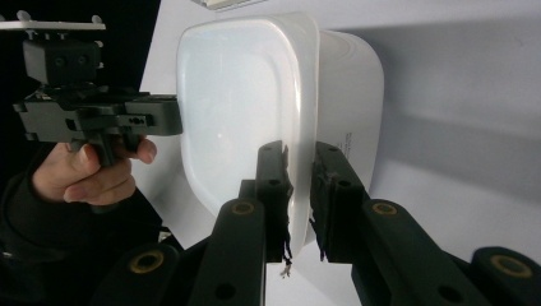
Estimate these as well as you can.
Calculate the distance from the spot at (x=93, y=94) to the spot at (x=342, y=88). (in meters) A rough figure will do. About 0.22 m
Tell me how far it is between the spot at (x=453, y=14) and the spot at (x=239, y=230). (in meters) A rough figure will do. About 0.15 m
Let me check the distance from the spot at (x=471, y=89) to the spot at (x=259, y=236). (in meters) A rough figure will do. About 0.13 m
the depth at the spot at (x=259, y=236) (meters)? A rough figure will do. About 0.06 m
